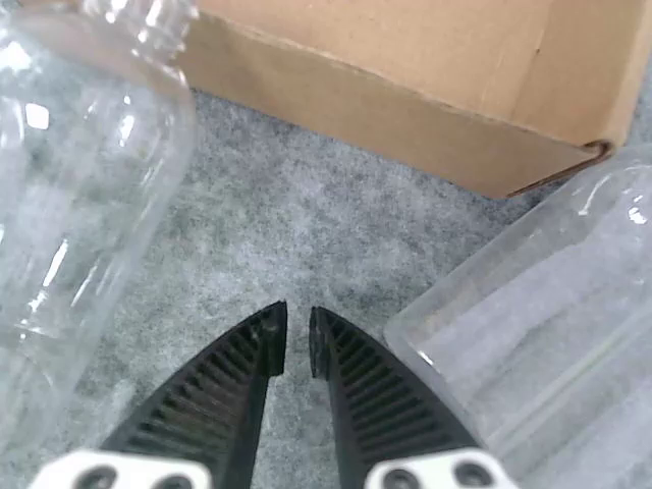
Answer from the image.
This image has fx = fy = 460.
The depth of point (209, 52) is 4.5 in.
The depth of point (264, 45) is 4.0 in.
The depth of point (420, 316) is 5.6 in.
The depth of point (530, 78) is 5.8 in.
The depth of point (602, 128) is 3.9 in.
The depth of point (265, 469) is 5.4 in.
